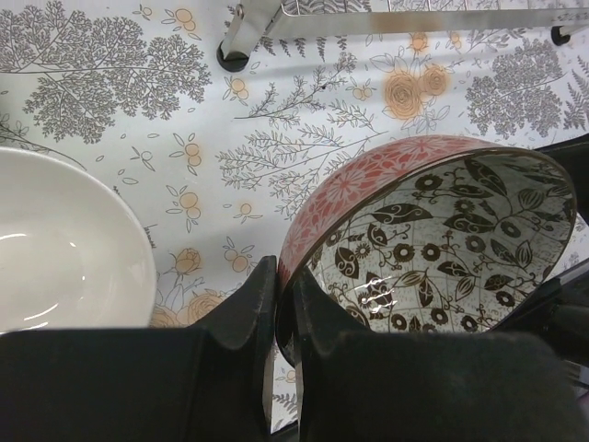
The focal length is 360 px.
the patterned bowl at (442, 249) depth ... 17.7 centimeters
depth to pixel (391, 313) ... 18.4 centimeters
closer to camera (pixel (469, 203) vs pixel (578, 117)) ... pixel (469, 203)
